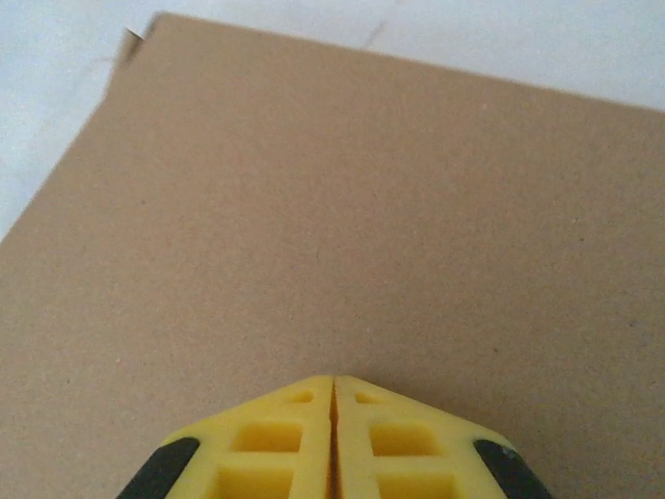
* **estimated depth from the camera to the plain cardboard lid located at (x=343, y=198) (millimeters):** 121
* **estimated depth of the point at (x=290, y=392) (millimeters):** 81
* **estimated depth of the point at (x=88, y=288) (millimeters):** 130
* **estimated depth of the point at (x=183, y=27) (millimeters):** 162
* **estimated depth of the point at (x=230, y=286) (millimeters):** 119
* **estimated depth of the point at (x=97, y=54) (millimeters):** 254
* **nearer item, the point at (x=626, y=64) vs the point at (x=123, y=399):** point at (x=123, y=399)
